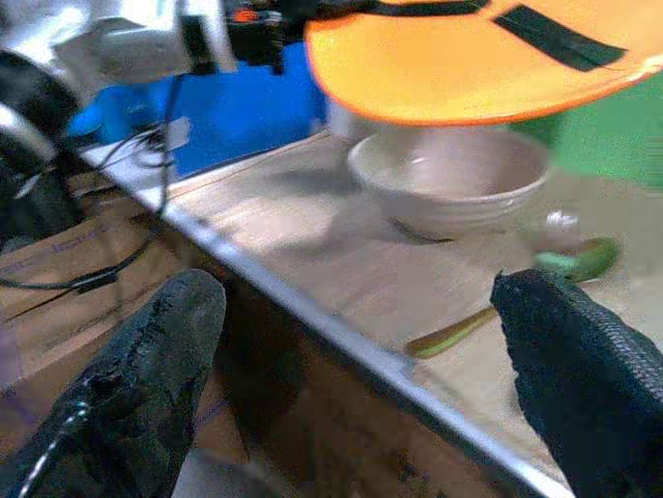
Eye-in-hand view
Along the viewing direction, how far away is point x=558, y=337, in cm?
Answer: approximately 7.4 cm
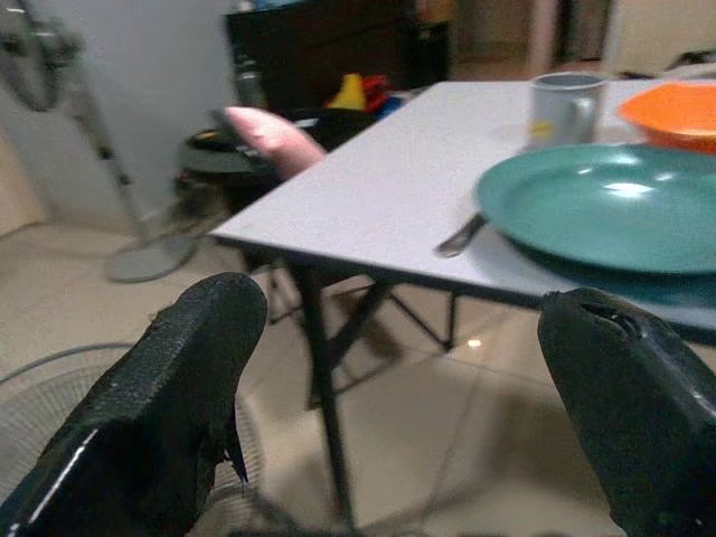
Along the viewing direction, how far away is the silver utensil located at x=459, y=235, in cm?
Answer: approximately 40.9 cm
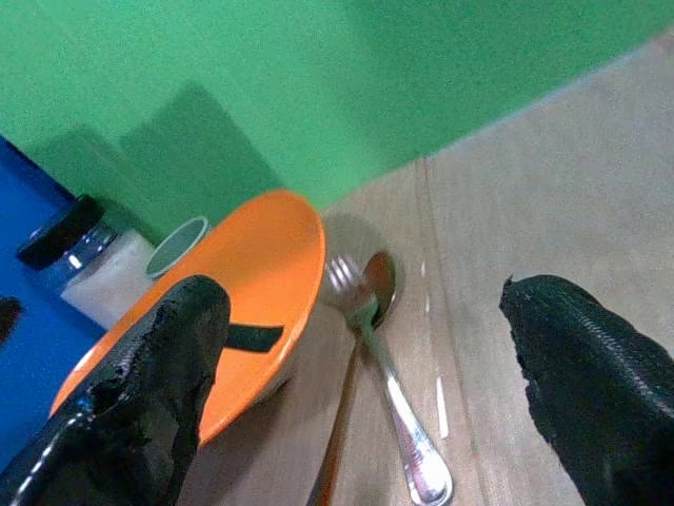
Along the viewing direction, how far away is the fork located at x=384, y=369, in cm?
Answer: approximately 26.4 cm
